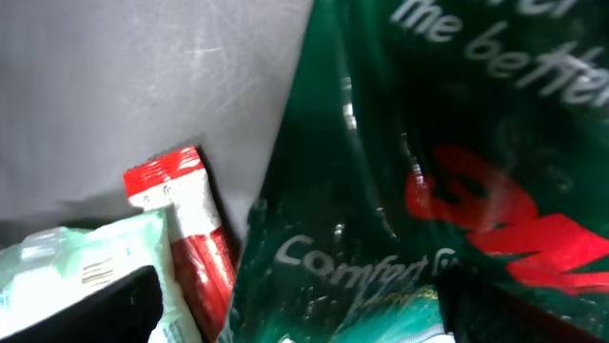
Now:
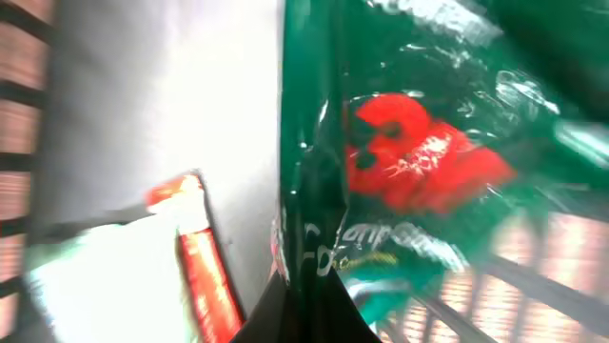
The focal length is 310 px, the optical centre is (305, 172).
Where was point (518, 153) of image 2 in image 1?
out of view
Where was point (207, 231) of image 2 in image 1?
[221, 232]
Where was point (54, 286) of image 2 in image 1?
out of view
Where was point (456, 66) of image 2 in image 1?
out of view
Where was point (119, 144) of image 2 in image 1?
[69, 96]
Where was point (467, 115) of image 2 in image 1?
out of view
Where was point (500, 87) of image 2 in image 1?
out of view
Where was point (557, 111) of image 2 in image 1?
out of view
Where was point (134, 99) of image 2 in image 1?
[84, 16]
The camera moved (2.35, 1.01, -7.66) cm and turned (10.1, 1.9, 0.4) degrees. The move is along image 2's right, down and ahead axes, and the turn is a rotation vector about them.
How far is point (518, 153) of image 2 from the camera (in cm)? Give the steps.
Same point in image 1: out of view, so can't triangulate
Depth by eye ≈ 20.3 cm
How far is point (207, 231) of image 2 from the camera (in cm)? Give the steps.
Same point in image 1: (221, 232)
Lens distortion: small
With the camera's turn undone = (221, 232) rotated by (-10.1, -1.9, -0.4) degrees = (206, 293)
Parallax in y = 293 - 231 = 62 px
Pixels from centre = 293 - 172 = 121 px
Depth = (focal length * move down - pixels from centre * move ahead) / parallax = (310 * 1.01 - 121 * (-7.66)) / 62 = (313.1 - (-926.86)) / 62 = 1239.96 / 62 = 20.0 cm
